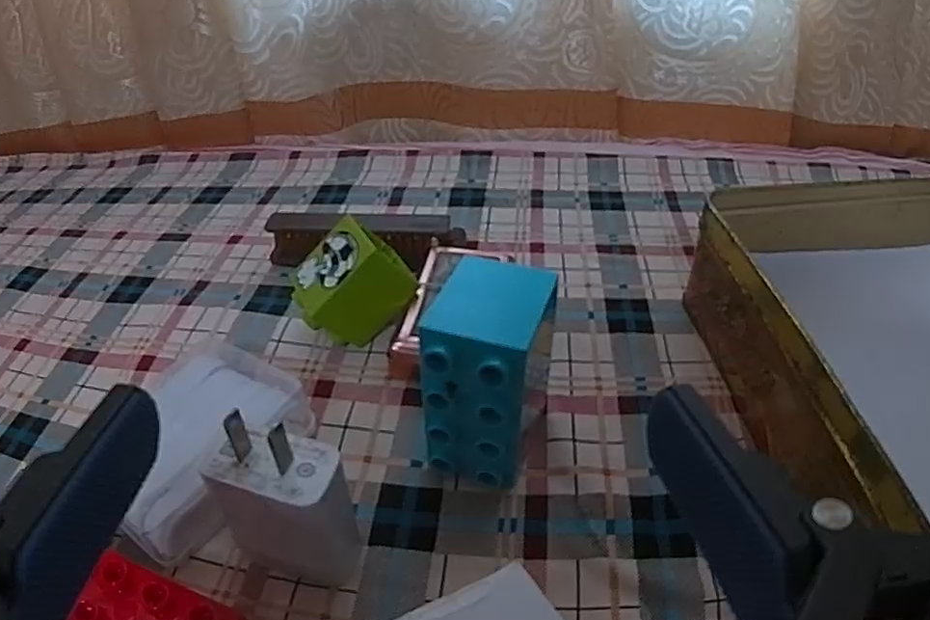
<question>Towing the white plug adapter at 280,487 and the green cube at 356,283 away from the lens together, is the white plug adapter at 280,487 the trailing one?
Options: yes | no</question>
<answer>yes</answer>
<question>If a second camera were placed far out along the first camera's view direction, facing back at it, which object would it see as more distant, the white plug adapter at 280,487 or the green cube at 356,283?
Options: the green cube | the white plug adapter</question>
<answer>the white plug adapter</answer>
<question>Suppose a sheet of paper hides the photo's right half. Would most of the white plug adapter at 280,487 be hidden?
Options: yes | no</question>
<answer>no</answer>
